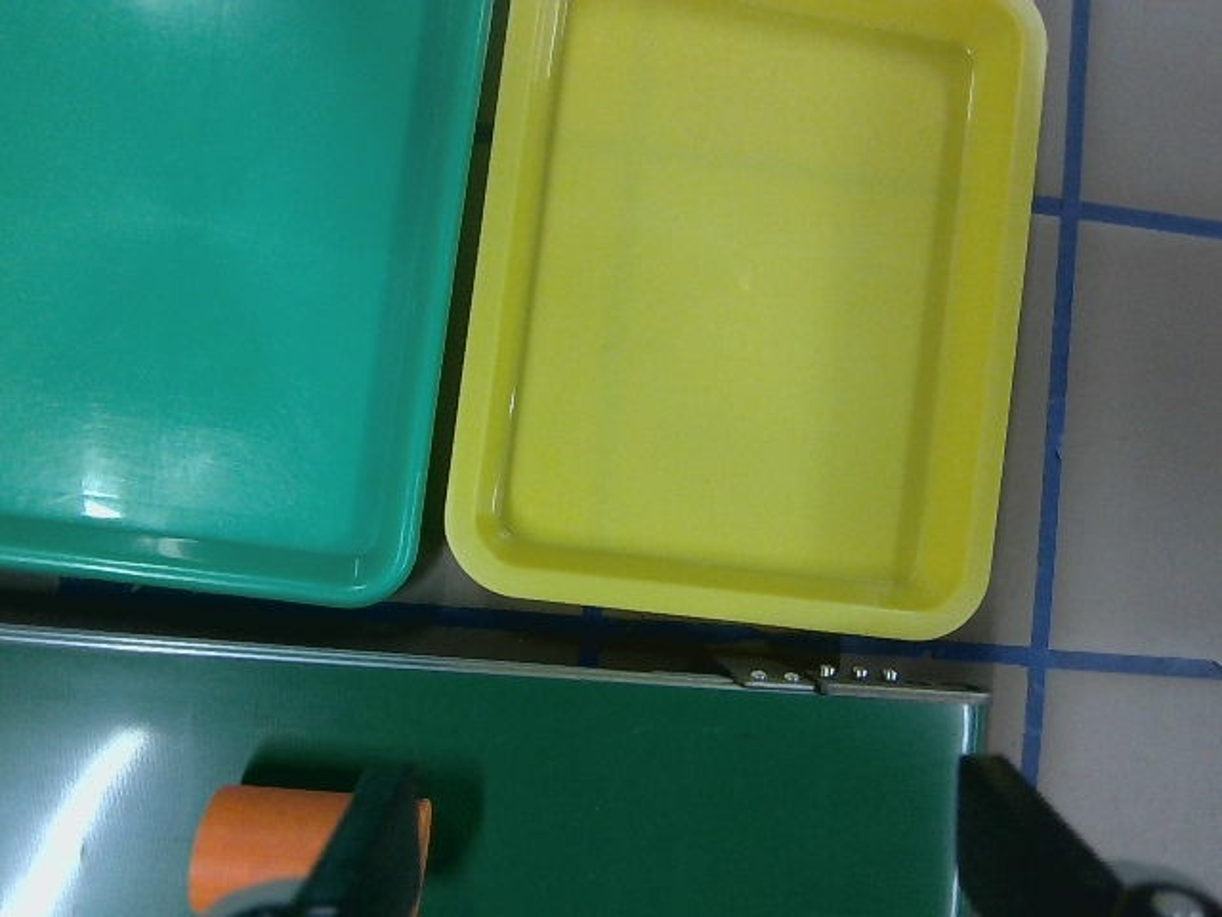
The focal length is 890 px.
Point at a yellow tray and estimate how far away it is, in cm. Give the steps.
Location: (745, 314)
Opposite edges: (480, 266), (1015, 325)
Size in pixels = sqrt((1015 - 480)^2 + (325 - 266)^2) = 538 px
True size: about 26.0 cm
Distance from the camera = focal length * true size / size in pixels = 890 * 26.0 / 538 = 43.0 cm
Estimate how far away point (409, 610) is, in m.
0.428
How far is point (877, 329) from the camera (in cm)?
45.5
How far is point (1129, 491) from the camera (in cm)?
47.1
